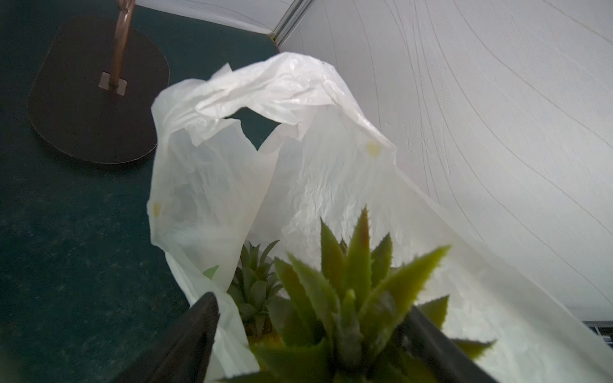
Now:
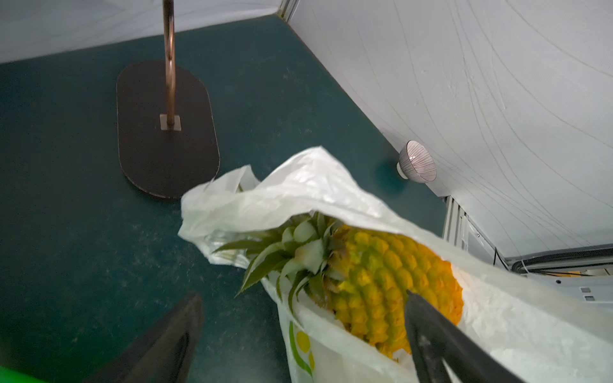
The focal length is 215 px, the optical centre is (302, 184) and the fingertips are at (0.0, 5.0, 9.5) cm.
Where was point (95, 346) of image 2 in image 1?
out of view
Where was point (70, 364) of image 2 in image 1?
out of view
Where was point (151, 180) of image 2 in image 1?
[65, 133]
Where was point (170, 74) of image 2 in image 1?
[121, 28]
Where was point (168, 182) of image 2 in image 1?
[89, 142]
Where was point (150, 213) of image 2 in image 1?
[46, 171]
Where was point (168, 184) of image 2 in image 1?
[87, 144]
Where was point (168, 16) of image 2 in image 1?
out of view
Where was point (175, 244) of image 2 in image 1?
[67, 212]
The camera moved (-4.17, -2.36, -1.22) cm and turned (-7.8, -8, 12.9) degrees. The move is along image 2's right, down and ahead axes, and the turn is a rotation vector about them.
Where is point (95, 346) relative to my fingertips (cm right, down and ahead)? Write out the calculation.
Same point in image 1: out of view, so can't triangulate
Depth ≈ 20.9 cm
Right of the camera ≈ -20.2 cm
Down from the camera ≈ 14.8 cm
Offset = (right, down, depth) − fingertips = (-20.2, 14.8, 20.9) − (0.0, 5.0, 9.5) = (-20.2, 9.8, 11.4) cm
Between the fingers? no
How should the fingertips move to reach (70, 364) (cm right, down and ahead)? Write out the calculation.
Same point in image 1: out of view, so can't triangulate
Depth ≈ 19.8 cm
Right of the camera ≈ -21.5 cm
Down from the camera ≈ 15.5 cm
Offset = (right, down, depth) − fingertips = (-21.5, 15.5, 19.8) − (0.0, 5.0, 9.5) = (-21.5, 10.5, 10.3) cm
Between the fingers? no
